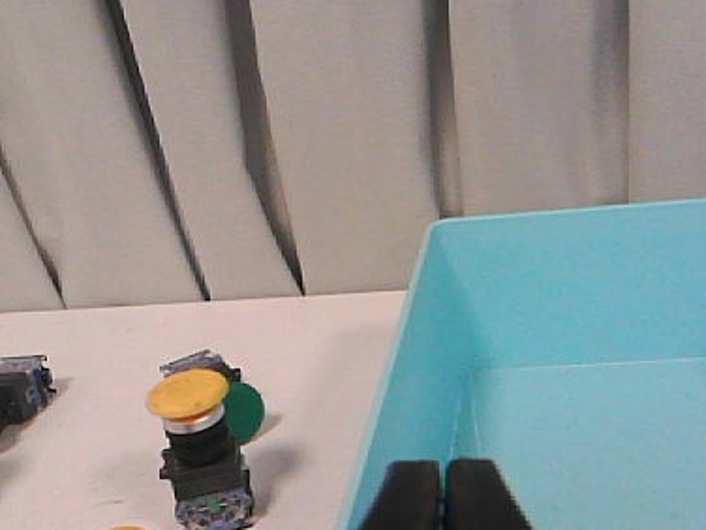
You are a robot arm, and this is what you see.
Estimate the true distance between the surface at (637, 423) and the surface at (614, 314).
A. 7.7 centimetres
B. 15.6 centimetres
A

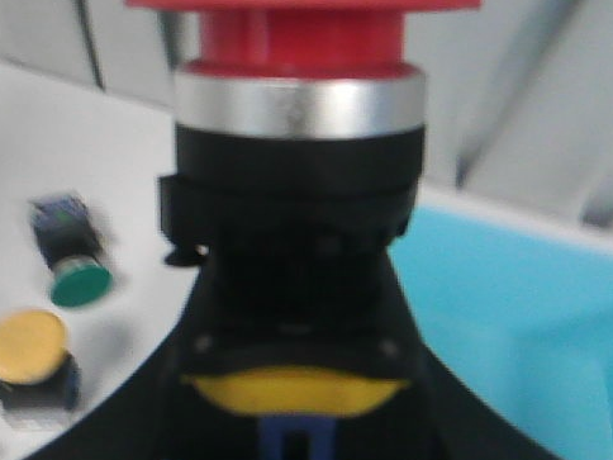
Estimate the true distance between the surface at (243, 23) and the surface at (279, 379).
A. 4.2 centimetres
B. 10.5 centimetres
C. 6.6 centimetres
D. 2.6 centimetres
A

